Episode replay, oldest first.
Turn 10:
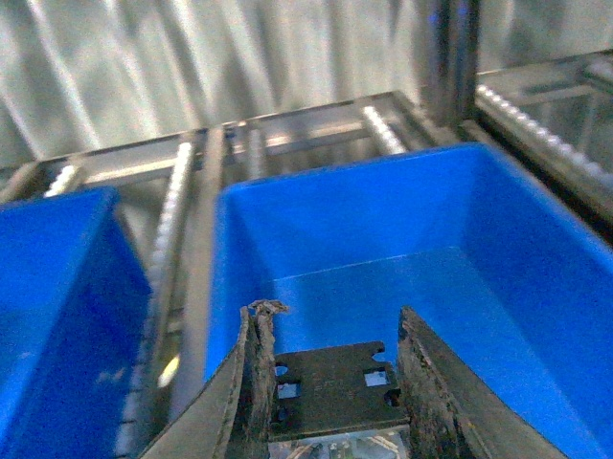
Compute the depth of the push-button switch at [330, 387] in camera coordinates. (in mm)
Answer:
That's 91 mm.
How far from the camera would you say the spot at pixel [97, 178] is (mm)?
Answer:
I'd estimate 925 mm.
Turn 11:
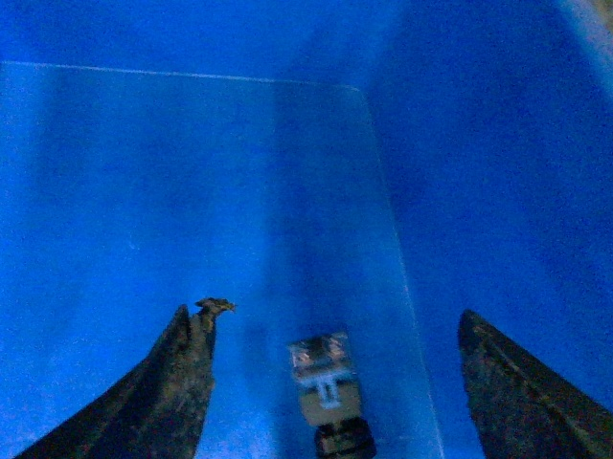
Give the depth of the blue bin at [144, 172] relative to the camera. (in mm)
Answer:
It's roughly 276 mm from the lens.
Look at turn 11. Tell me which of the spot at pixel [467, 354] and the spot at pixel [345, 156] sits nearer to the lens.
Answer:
The spot at pixel [467, 354] is the nearer one.
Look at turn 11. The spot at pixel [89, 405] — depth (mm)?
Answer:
The camera is 67 mm from the spot at pixel [89, 405].
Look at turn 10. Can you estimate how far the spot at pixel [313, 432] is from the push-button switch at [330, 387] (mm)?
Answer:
About 11 mm, straight-line.
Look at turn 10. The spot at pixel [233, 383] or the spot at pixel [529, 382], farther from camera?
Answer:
That's the spot at pixel [529, 382].
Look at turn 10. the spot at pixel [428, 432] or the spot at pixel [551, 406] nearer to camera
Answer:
It looks like the spot at pixel [428, 432] is nearer.
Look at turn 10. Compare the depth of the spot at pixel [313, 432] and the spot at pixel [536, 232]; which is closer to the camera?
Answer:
The spot at pixel [313, 432] is in front.
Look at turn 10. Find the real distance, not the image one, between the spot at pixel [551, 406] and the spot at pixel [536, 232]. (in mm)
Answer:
Around 178 mm.
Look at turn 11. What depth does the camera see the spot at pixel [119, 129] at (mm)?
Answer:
Around 286 mm.
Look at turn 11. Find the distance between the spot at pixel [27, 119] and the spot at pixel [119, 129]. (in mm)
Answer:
I get 64 mm.
